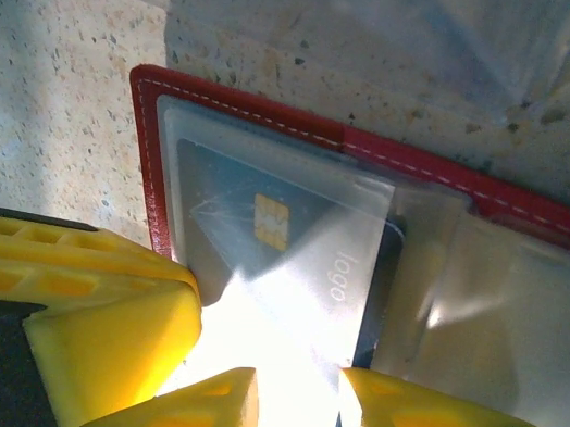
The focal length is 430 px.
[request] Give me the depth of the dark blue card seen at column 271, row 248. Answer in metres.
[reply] 0.087m
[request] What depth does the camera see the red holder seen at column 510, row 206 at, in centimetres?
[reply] 5.9cm
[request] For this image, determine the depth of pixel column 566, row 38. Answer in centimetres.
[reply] 5.2cm
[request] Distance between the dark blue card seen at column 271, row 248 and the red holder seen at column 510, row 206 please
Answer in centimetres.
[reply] 4.5cm
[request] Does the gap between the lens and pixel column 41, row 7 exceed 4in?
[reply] yes
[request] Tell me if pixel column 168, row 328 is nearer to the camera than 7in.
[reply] yes
